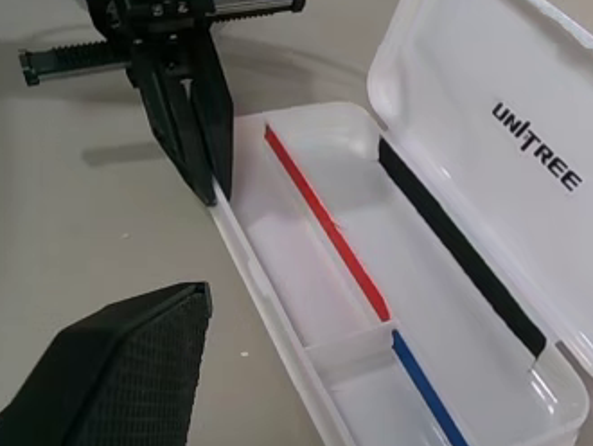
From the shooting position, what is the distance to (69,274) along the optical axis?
296mm

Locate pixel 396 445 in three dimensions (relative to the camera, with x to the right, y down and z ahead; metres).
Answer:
(0.034, 0.076, 0.240)

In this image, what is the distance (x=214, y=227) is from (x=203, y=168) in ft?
0.09

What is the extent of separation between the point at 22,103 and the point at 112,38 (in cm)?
7.8

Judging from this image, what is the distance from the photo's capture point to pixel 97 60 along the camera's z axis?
33.2cm

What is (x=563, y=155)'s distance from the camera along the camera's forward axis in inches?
10.46

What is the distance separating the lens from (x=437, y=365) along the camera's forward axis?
266 mm

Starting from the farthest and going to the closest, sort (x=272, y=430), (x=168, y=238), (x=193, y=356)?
(x=168, y=238) → (x=272, y=430) → (x=193, y=356)

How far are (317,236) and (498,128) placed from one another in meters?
0.09

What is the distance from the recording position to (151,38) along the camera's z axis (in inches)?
12.59

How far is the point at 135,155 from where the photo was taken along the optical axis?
35.3 cm

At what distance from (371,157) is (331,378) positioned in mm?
136

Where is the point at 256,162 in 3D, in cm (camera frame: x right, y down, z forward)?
(-1.9, -2.9, 35.7)

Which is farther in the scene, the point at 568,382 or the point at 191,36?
the point at 191,36

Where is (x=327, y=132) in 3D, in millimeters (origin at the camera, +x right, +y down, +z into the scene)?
(17, -46, 362)

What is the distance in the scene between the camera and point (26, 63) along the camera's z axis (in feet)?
1.08

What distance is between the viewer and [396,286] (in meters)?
0.30

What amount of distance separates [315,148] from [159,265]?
0.11 meters

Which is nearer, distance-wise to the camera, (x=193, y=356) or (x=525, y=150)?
(x=193, y=356)

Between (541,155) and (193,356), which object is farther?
(541,155)

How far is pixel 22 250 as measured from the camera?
12.04 inches

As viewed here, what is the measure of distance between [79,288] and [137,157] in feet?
0.27

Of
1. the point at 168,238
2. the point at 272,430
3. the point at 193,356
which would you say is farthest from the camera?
the point at 168,238
